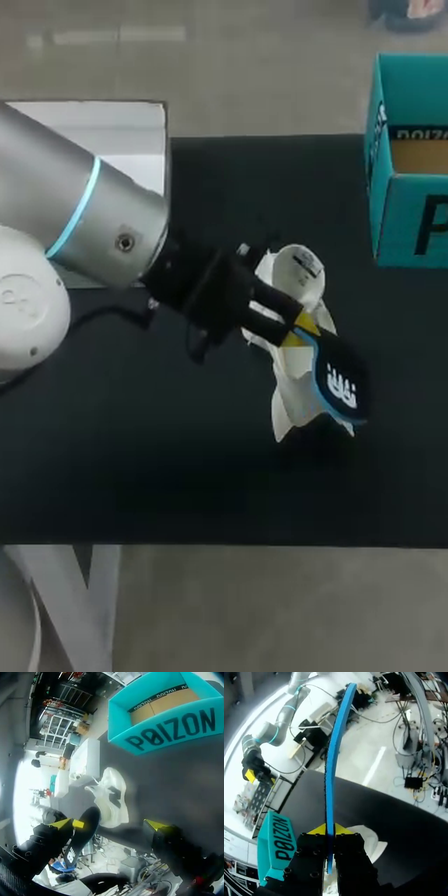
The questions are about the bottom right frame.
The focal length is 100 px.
Q1. Identify whichever of pixel (296, 837) and the insole near (332, 765) lies farther from the camera.
A1. pixel (296, 837)

Q2. Identify whichever of pixel (283, 739) and the shoe near (369, 838) lies farther from the camera.
A2. pixel (283, 739)

Q3. Identify whichever of pixel (310, 828) and pixel (339, 773) lies farther from the camera.
A3. pixel (339, 773)

